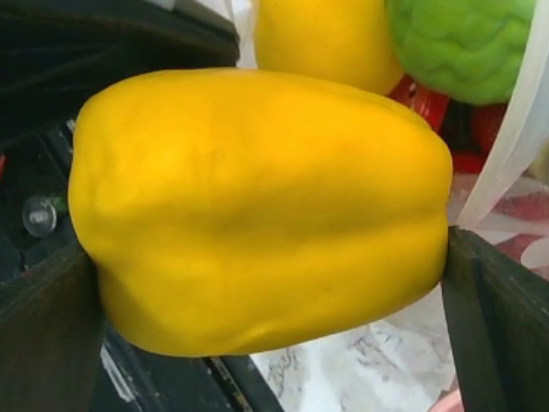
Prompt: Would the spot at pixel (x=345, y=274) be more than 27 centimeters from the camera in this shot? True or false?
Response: false

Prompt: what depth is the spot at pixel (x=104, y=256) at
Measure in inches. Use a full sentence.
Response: The spot at pixel (x=104, y=256) has a depth from the camera of 5.0 inches.

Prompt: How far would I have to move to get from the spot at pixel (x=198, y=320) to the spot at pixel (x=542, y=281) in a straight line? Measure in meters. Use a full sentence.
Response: The actual distance between the spot at pixel (x=198, y=320) and the spot at pixel (x=542, y=281) is close to 0.071 meters.

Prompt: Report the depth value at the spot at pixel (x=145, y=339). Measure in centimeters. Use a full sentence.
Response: Measured from the camera, the spot at pixel (x=145, y=339) is 13.6 centimeters away.

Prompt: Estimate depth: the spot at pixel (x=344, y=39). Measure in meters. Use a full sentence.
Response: The spot at pixel (x=344, y=39) has a depth from the camera of 0.194 meters.

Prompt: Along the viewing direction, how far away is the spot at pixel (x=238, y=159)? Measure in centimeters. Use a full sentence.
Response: In this image, the depth of the spot at pixel (x=238, y=159) is roughly 11.8 centimeters.

